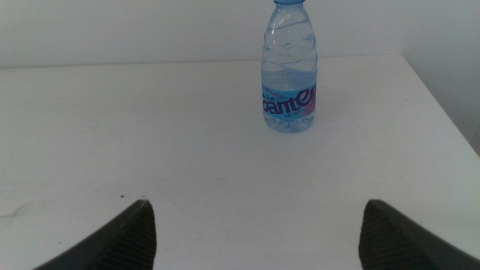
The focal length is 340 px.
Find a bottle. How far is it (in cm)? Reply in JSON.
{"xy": [289, 53], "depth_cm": 35.5}
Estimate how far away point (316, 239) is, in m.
0.287
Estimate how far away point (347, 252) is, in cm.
27.5
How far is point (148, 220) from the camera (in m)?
0.109
